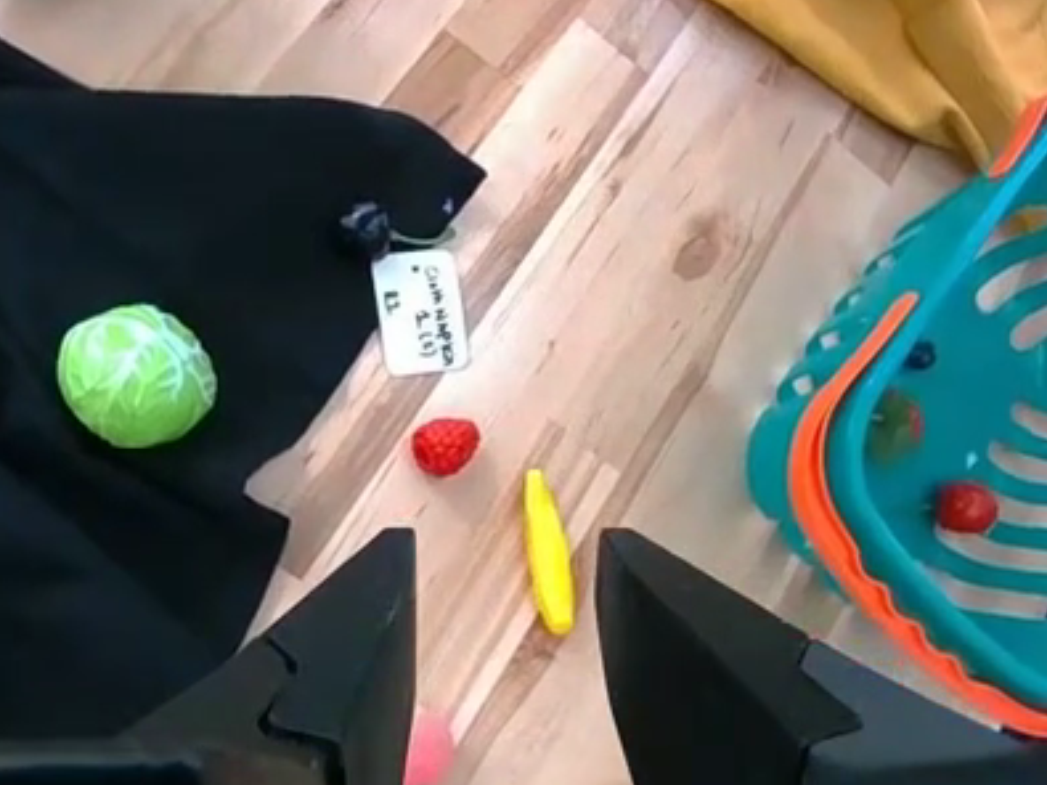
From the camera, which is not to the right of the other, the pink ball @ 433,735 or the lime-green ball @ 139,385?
the lime-green ball
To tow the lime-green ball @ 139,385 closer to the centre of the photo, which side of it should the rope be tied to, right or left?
right
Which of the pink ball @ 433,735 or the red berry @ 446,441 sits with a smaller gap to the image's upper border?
the red berry
